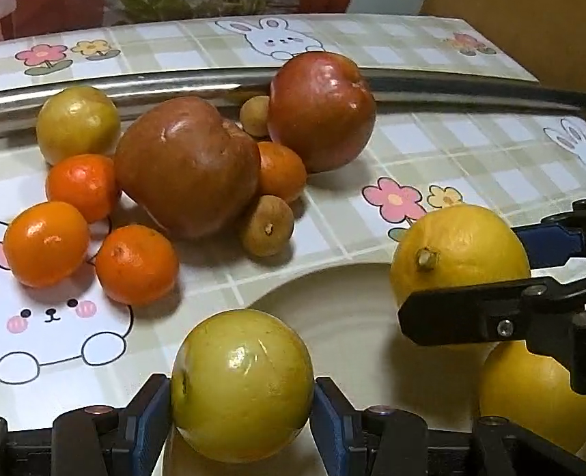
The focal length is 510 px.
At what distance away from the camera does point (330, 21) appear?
1.672 ft

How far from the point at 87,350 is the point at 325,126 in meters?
0.167

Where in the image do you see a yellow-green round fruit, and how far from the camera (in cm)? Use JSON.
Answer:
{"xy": [241, 393], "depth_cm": 11.5}

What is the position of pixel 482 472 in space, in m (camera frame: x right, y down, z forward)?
(0.032, 0.037, 0.073)

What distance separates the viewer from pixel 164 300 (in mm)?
224

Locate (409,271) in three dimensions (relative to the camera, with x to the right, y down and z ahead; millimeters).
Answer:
(40, 11, 173)

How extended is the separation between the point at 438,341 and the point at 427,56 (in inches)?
16.59

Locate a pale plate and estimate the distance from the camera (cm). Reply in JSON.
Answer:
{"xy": [337, 310], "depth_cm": 22.0}

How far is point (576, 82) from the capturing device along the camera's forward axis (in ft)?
1.995

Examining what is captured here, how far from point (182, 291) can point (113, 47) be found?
0.809ft

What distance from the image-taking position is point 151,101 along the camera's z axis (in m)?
0.297

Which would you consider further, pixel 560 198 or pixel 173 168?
pixel 560 198

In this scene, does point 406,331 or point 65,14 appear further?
point 65,14

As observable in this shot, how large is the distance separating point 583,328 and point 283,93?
0.689 ft

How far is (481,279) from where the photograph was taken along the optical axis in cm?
15.9

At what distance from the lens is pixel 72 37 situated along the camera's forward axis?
0.375m

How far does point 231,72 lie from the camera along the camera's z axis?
32.1 cm

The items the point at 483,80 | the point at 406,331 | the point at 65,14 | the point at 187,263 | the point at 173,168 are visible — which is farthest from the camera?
the point at 65,14

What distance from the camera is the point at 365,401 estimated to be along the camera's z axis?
0.659 ft
